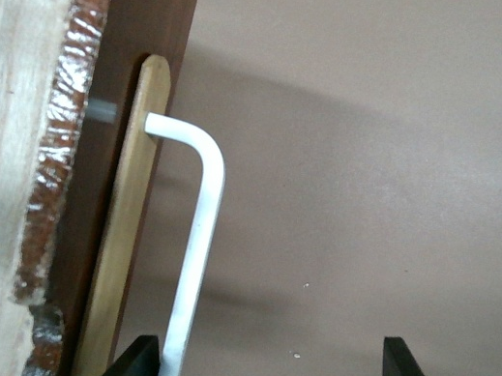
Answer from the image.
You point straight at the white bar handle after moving 39 mm left and 97 mm up.
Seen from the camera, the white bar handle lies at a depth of 136 mm.
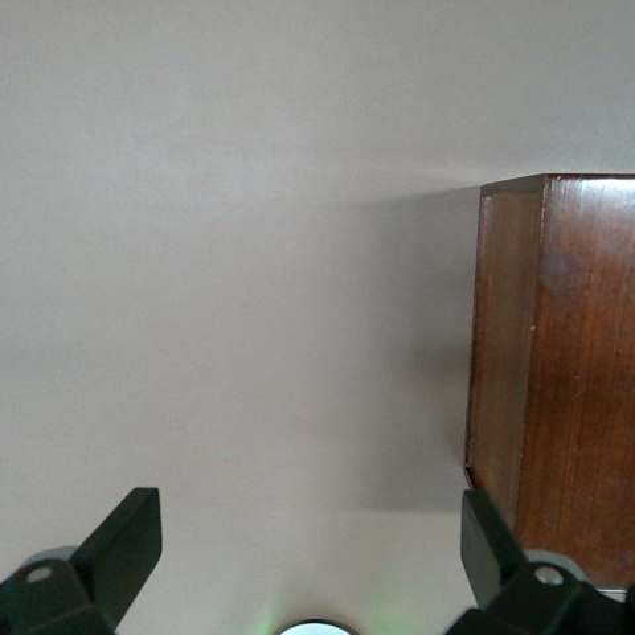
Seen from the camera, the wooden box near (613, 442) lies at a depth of 406 mm.
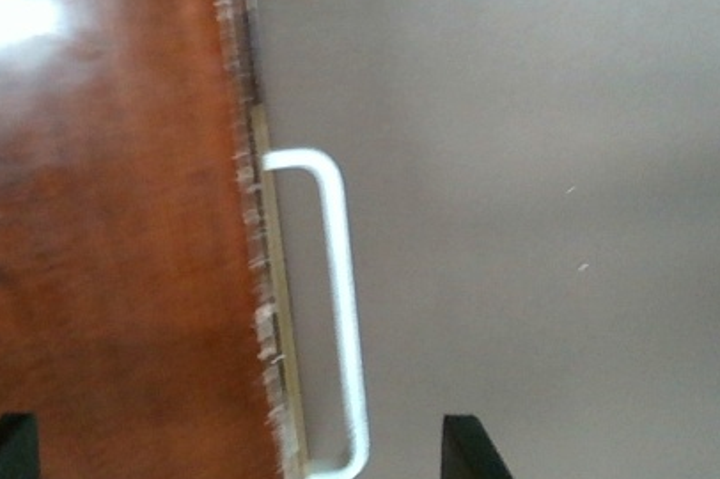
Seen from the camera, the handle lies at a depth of 504 mm.
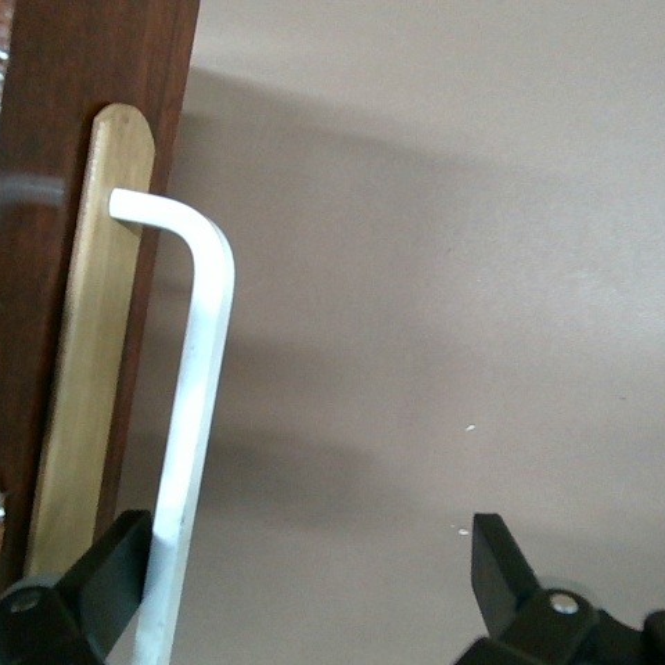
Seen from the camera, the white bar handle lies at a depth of 137 mm.
